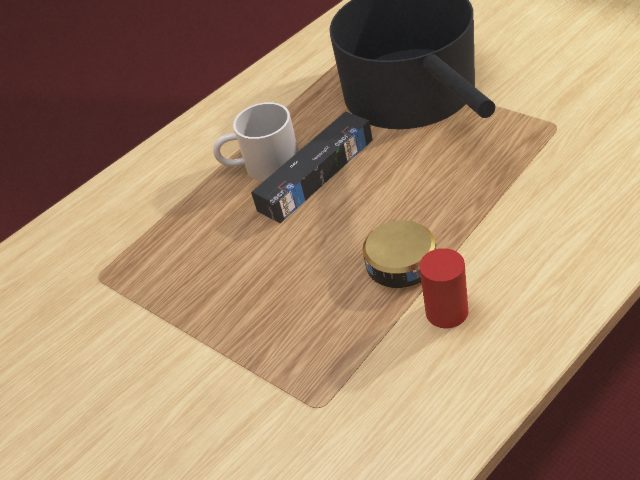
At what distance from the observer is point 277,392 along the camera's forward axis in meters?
0.910

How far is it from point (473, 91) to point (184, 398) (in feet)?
1.582

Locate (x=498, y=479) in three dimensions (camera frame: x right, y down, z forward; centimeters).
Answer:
(32.0, 43.0, 151.2)

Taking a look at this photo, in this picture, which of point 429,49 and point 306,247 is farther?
point 429,49

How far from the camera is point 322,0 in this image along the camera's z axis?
2.793m

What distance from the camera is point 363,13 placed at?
1250 millimetres

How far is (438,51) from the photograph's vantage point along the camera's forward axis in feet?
3.609

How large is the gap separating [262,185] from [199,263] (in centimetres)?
13.0

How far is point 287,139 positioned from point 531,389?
46.8 centimetres

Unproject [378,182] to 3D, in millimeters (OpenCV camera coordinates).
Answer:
(77, -76, 1115)

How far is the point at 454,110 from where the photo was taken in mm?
1183

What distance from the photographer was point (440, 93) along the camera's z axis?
114.8 centimetres

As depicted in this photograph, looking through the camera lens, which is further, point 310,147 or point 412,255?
point 310,147

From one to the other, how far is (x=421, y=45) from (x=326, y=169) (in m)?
0.311

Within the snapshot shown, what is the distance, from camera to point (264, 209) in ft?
3.597

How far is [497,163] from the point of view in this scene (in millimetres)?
1100

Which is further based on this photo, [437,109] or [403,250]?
[437,109]
